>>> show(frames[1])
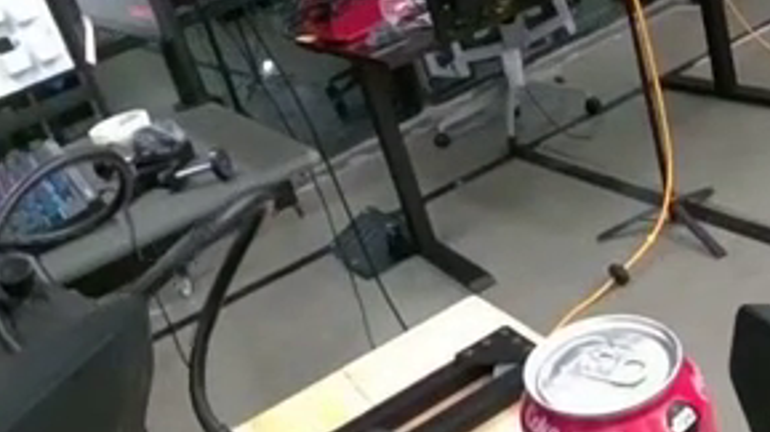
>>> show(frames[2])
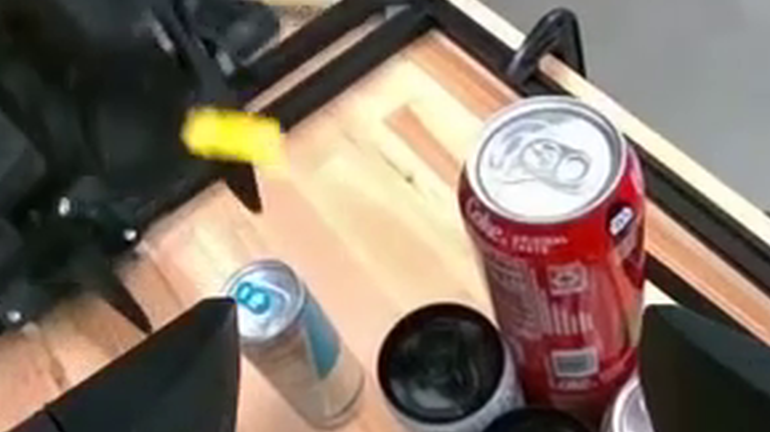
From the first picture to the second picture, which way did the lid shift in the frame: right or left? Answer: left
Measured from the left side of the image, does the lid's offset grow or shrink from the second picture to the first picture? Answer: grow
